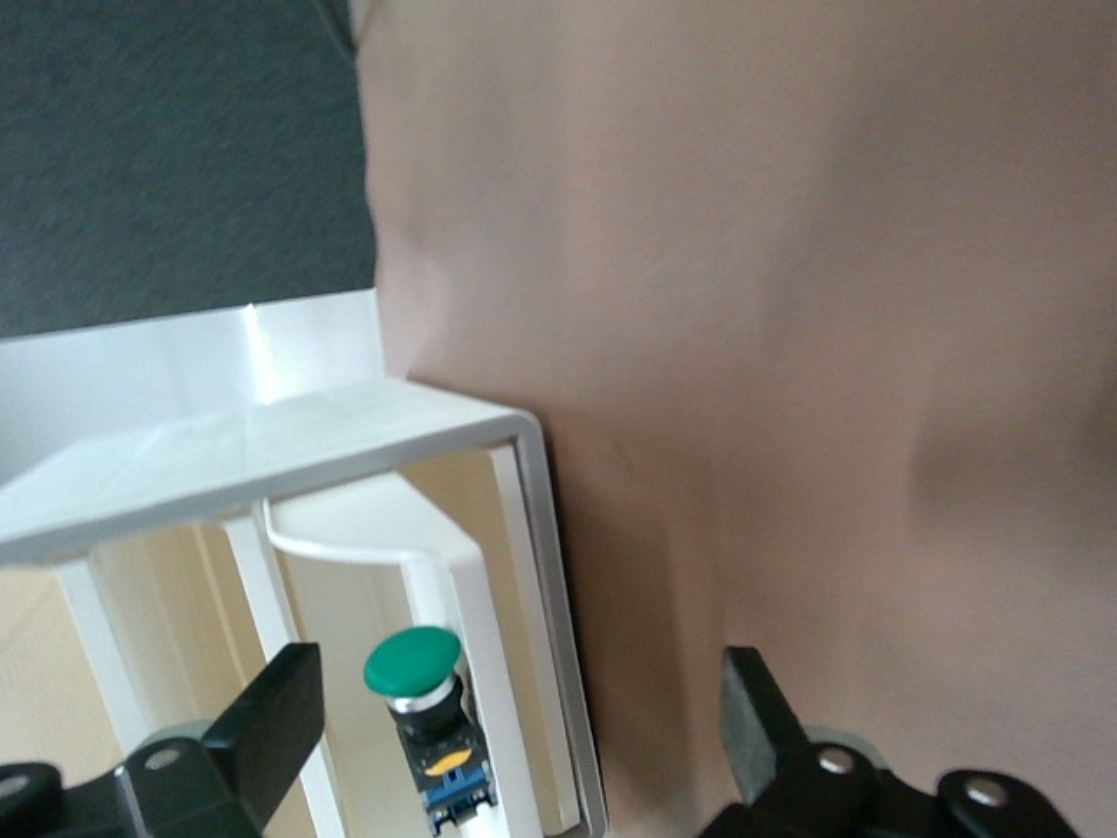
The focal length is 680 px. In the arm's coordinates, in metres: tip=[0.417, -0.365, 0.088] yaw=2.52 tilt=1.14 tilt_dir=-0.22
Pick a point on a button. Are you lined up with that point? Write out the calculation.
Button: at (421, 690)
Spot straight below the gripper: (810, 568)
Offset right in the image ~ -0.086 m
Offset up in the image ~ -0.081 m
Image right, in the arm's axes = (cos(yaw), sin(yaw)) = (cos(2.52), sin(2.52)) = (-0.813, 0.582)
Image up, in the arm's axes = (-sin(yaw), cos(yaw)) = (-0.582, -0.813)
Move = offset right * image right + offset up * image up = -0.086 * (-0.813, 0.582) + (-0.081) * (-0.582, -0.813) = (0.117, 0.016) m
Goal = tip + move = (0.417, -0.365) + (0.117, 0.016) = (0.534, -0.349) m
Distance to move = sqrt(0.117**2 + 0.016**2) = 0.118 m
Lined up (within 0.02 m)? 0.118 >= 0.02, so no
